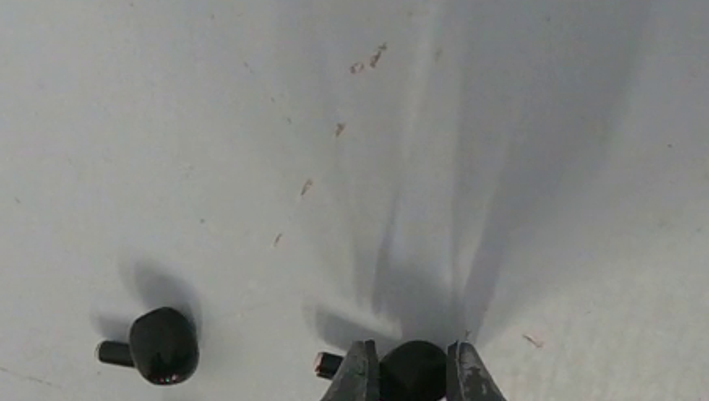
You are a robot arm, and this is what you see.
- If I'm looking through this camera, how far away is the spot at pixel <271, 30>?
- Close to 13.5 cm.
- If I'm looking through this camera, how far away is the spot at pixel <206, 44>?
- Close to 14.1 cm.
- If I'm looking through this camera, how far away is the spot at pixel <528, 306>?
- Close to 14.0 cm.
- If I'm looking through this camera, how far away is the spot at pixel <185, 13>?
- Close to 13.9 cm.
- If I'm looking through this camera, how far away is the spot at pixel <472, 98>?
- Close to 12.8 cm.
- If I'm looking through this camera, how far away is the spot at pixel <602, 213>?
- Close to 12.8 cm.
